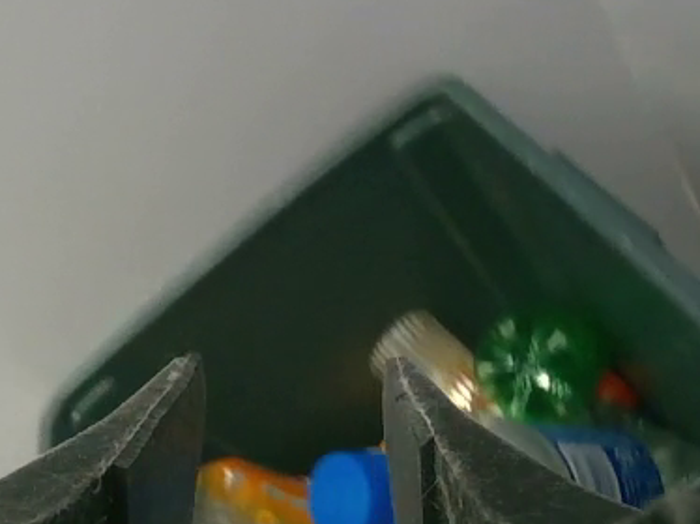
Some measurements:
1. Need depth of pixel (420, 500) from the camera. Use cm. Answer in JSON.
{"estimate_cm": 9.2}
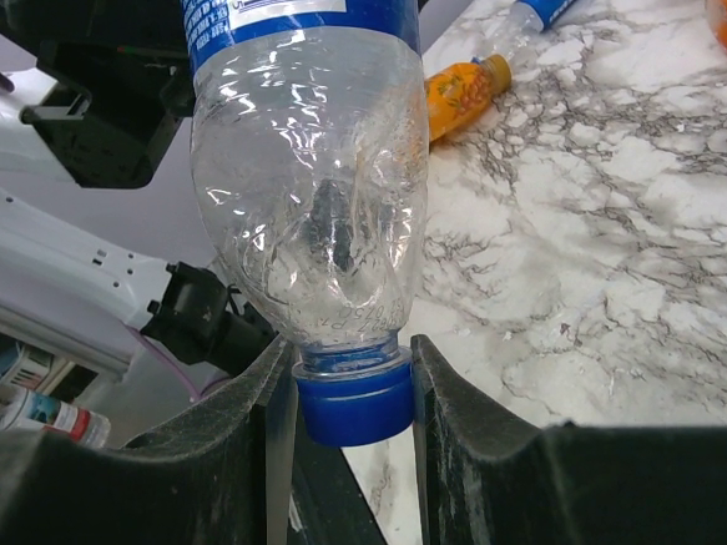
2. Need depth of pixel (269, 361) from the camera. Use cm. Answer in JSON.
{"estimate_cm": 11.8}
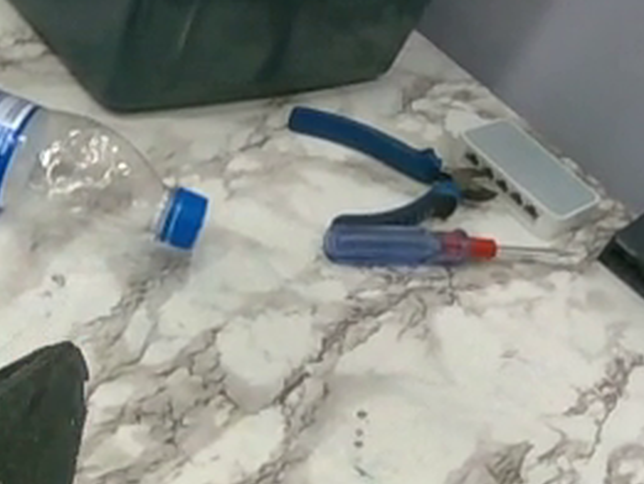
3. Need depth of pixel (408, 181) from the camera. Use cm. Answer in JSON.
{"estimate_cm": 67.7}
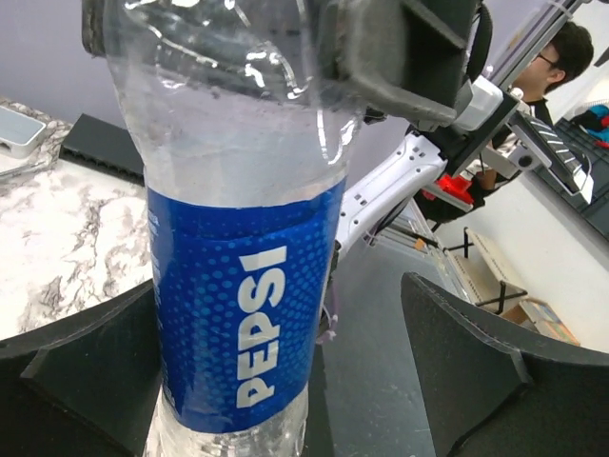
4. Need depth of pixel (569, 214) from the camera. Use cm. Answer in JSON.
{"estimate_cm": 224.0}
